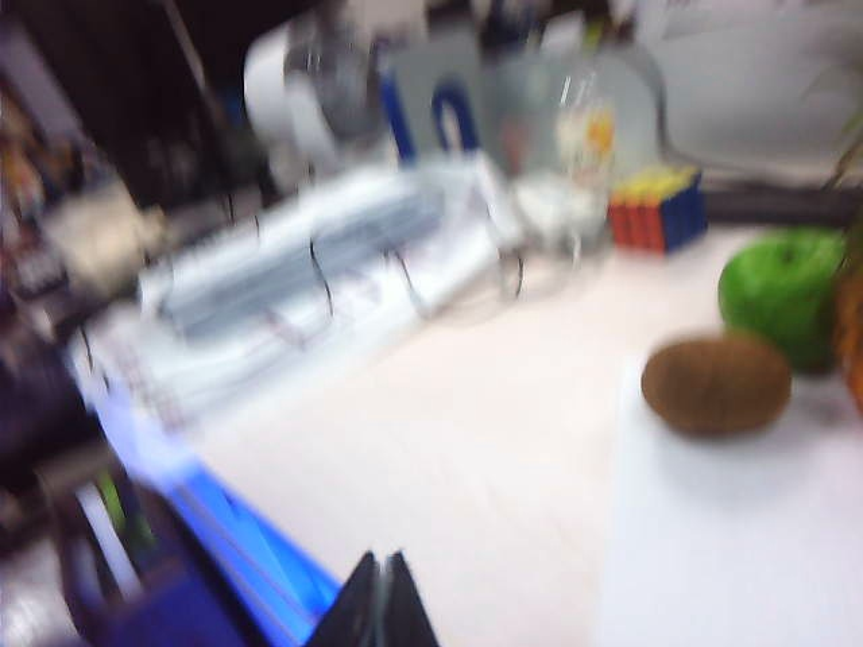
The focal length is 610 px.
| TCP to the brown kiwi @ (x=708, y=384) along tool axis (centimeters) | 18.4 |
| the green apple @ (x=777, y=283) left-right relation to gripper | right |
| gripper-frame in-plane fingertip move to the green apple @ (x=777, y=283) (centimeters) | 18.4 right; 7.2 down |
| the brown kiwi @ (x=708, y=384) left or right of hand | right |
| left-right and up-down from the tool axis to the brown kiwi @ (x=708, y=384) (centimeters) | 13.8 right; 10.4 down |
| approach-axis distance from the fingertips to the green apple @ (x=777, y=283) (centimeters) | 23.2 |
